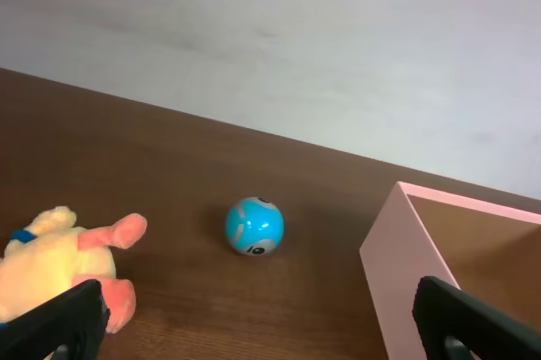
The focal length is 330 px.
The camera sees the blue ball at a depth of 0.311 m.
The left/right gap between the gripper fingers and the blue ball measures 0.008 m left.
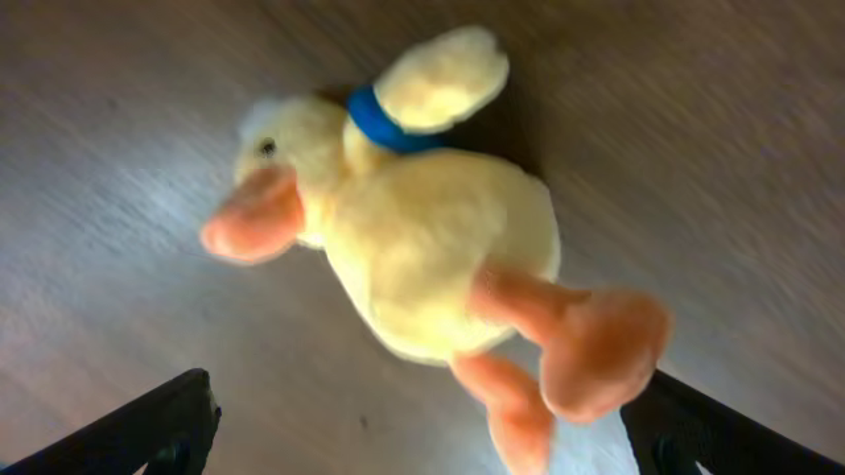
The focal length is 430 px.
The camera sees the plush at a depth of 0.118 m.
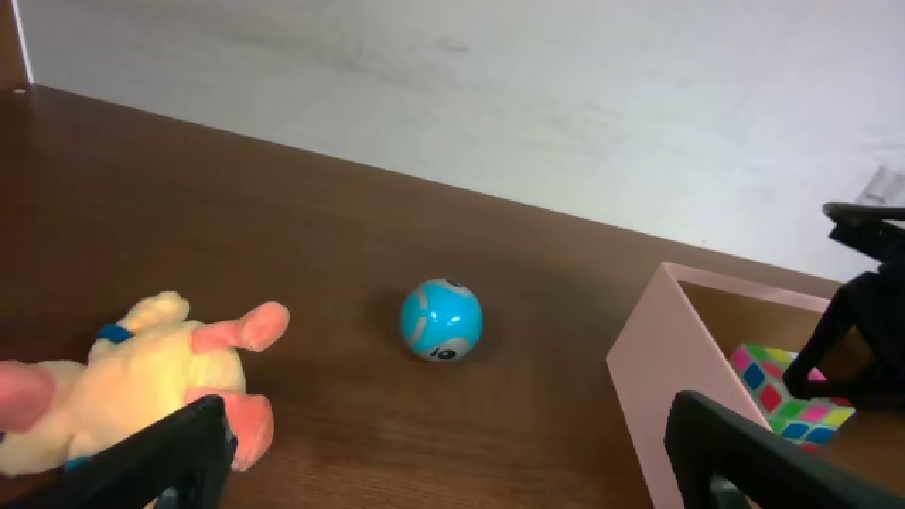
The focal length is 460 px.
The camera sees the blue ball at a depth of 0.310 m.
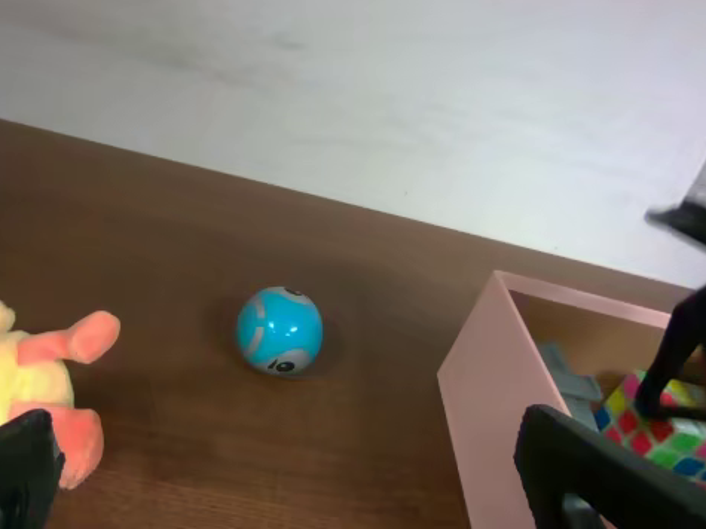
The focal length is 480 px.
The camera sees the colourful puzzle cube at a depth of 0.314 m.
